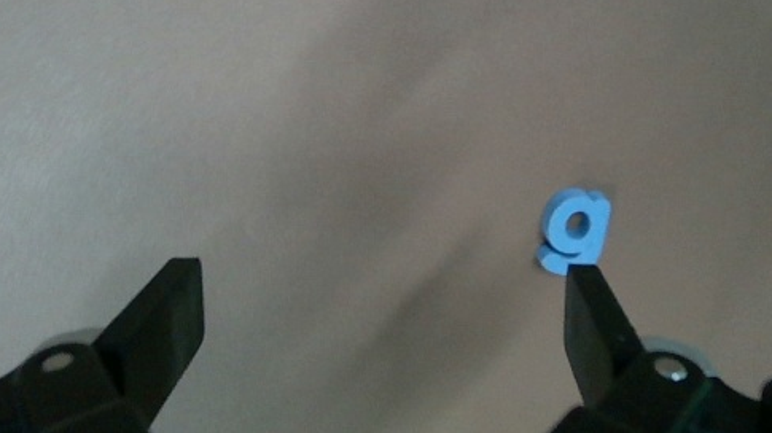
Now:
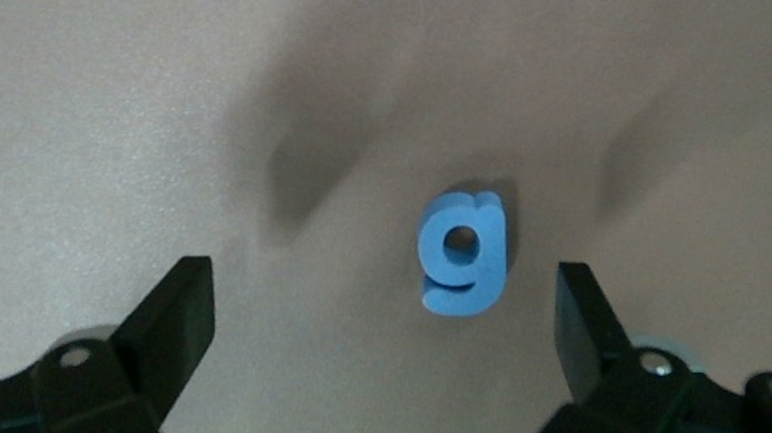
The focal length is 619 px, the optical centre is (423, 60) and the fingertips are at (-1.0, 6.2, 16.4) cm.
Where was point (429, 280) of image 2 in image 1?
[550, 248]
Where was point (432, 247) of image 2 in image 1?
[559, 224]
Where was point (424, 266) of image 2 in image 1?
[549, 238]
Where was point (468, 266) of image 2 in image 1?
[579, 240]
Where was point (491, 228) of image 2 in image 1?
[599, 216]
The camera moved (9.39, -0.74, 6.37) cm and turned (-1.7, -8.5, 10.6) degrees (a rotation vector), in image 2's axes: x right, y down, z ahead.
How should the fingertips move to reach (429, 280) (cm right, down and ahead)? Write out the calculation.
Same point in image 1: (550, 248)
Lens distortion: small
With the camera's turn undone = (550, 248) rotated by (1.7, 8.5, -10.6) degrees = (680, 200)
Parallax in x = 680 − 429 = 251 px
Pixels from centre = 680 − 423 = 257 px
Depth = (focal length × move right − pixels from centre × move ahead) / parallax = (619 × 9.39 − 257 × 6.37) / 251 = (5812.41 − 1637.09) / 251 = 4175.32 / 251 = 16.6 cm
Right of the camera = (x − centre x) × depth / focal length = (429 − 423) × 16.6 / 619 = 0.2 cm
Down from the camera = (y − centre y) × depth / focal length = (280 − 60) × 16.6 / 619 = 5.9 cm
From the fingertips = (right, down, depth) − fingertips = (0.2, 5.9, 16.6) − (-1.0, 6.2, 16.4) = (1.2, -0.3, 0.2) cm
If I closed now, would that point be between the fingertips? yes
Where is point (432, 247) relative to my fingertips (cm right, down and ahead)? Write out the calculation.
Same point in image 1: (559, 224)
Lens distortion: small
With the camera's turn undone = (559, 224) rotated by (1.7, 8.5, -10.6) degrees = (685, 174)
Parallax in x = 685 − 432 = 253 px
Pixels from centre = 685 − 423 = 262 px
Depth = (focal length × move right − pixels from centre × move ahead) / parallax = (619 × 9.39 − 262 × 6.37) / 253 = (5812.41 − 1668.94) / 253 = 4143.47 / 253 = 16.4 cm
Right of the camera = (x − centre x) × depth / focal length = (432 − 423) × 16.4 / 619 = 0.2 cm
Down from the camera = (y − centre y) × depth / focal length = (247 − 60) × 16.4 / 619 = 5.0 cm
From the fingertips = (right, down, depth) − fingertips = (0.2, 5.0, 16.4) − (-1.0, 6.2, 16.4) = (1.2, -1.2, 0.0) cm
If I closed now, would that point be between the fingertips? maybe
